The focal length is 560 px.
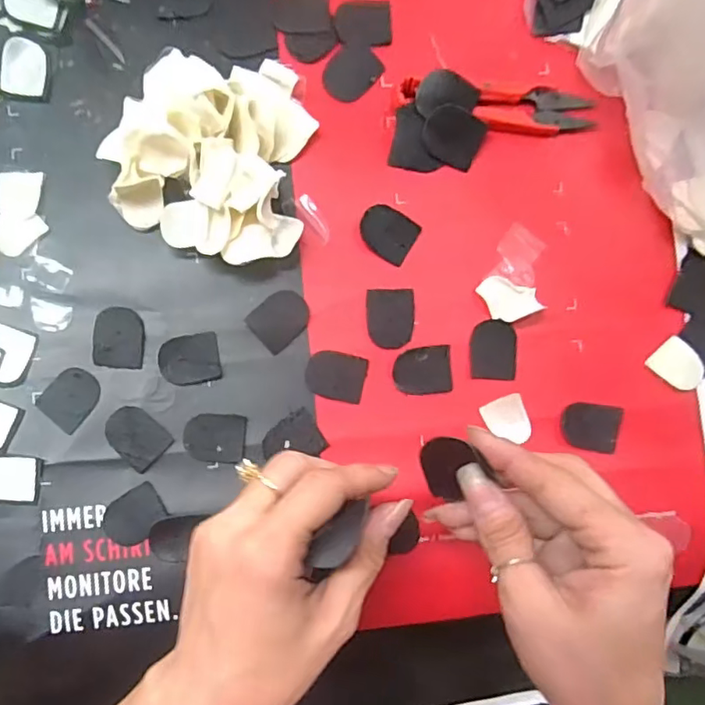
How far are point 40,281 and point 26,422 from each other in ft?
0.26

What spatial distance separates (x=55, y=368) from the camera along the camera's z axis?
0.30 metres

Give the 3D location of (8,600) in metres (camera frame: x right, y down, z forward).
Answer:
(-0.192, 0.139, 0.271)

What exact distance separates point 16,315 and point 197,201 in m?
0.12

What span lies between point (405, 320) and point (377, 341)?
0.02 meters

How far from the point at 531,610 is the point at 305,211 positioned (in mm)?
237

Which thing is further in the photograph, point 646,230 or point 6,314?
point 646,230

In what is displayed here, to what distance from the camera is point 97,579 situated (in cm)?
28.1

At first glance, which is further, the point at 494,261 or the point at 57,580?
the point at 494,261

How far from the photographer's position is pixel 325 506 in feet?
0.70

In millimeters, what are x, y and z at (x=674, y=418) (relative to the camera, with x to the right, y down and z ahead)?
(182, 44, 358)

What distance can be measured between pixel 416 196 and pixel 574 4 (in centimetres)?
14.6

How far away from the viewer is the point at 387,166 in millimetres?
353

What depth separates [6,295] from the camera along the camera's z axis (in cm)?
29.7

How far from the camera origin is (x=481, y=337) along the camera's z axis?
34.8 centimetres

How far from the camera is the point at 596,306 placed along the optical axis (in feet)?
1.20

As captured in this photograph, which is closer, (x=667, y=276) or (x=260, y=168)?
(x=260, y=168)

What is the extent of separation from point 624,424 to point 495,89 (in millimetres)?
208

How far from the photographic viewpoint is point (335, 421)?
1.059 ft

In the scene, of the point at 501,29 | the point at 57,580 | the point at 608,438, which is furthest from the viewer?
the point at 501,29

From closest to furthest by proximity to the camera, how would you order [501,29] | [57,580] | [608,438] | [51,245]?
[57,580]
[51,245]
[608,438]
[501,29]

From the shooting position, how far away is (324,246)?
33.8cm

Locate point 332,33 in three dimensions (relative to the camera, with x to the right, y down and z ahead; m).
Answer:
(-0.017, -0.181, 0.364)
